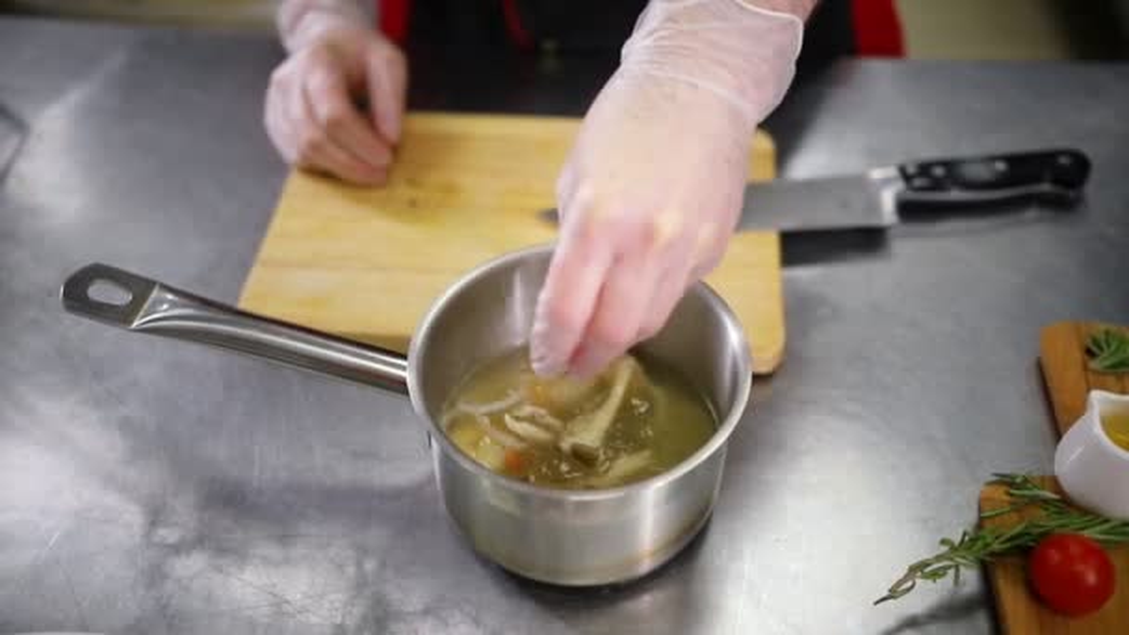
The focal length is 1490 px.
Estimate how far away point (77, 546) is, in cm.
72.5
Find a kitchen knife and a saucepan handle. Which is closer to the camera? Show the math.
Kitchen knife: pixel (908, 190), depth ≈ 86.2 cm
Saucepan handle: pixel (221, 327), depth ≈ 70.0 cm
Comparison: 70.0 < 86.2
Closer to the camera: saucepan handle
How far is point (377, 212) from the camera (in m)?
0.876
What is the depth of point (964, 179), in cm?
86.0
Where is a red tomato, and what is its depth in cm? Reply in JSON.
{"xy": [1072, 574], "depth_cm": 65.8}
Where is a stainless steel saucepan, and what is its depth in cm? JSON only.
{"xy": [429, 379], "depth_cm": 69.3}
